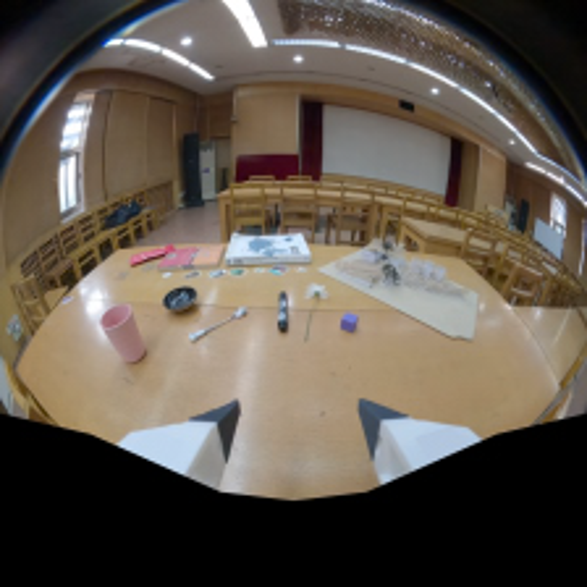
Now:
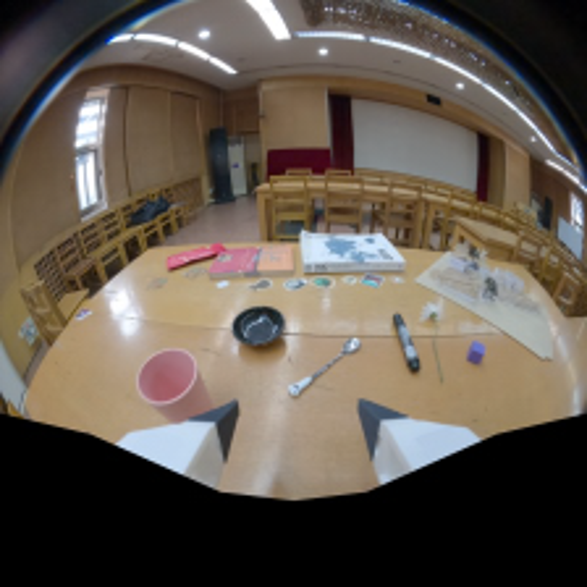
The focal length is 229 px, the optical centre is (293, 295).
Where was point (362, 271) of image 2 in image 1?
[272, 263]
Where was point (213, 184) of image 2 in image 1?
[184, 189]
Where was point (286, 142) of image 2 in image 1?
[256, 148]
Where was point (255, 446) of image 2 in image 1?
[162, 369]
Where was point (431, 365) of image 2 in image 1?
[301, 329]
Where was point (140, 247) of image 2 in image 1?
[112, 249]
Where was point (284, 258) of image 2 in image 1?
[214, 254]
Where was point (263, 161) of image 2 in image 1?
[232, 166]
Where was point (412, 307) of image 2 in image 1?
[303, 289]
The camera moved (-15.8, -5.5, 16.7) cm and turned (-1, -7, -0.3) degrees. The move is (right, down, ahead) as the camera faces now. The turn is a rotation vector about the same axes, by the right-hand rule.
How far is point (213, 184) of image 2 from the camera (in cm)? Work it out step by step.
In image 1: (184, 189)
Lens distortion: too large to triangulate
Estimated depth ~ 536.9 cm
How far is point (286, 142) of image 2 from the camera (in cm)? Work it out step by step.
In image 1: (256, 148)
Lens distortion: too large to triangulate
Estimated depth ~ 510.4 cm
